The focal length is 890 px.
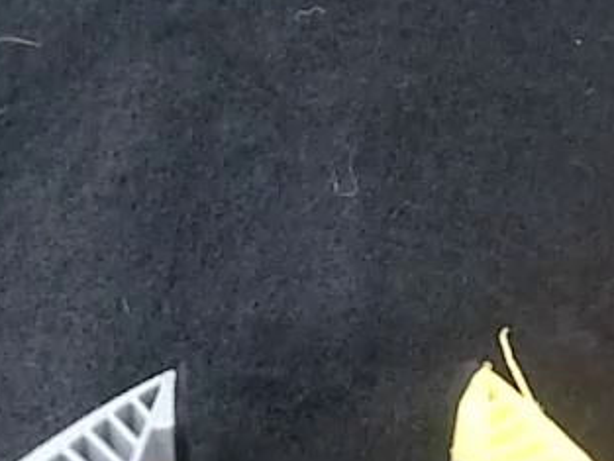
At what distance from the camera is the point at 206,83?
0.467 feet

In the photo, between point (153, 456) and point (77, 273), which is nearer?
point (153, 456)

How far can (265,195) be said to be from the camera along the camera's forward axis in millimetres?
140

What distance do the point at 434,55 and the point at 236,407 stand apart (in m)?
0.064

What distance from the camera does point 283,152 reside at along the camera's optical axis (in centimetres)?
14.1

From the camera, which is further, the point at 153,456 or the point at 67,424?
the point at 67,424

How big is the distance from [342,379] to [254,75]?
5.0cm

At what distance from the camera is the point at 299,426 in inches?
5.30

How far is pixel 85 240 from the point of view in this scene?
0.138 meters

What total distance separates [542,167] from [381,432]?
1.89 inches

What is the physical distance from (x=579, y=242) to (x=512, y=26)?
36 mm

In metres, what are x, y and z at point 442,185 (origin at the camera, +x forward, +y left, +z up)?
(0.142, -0.021, 0.007)

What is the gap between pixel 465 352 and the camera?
137 mm

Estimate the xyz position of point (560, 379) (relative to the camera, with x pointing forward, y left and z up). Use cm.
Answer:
(13.7, -3.8, -2.2)

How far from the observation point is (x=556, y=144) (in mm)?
144

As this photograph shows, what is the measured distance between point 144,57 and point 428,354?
6.5 centimetres

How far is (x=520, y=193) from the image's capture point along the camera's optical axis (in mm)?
142

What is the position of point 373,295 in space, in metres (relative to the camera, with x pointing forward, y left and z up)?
(0.138, -0.010, -0.010)

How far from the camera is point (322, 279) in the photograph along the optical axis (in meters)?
0.138

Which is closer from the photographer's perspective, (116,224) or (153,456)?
(153,456)
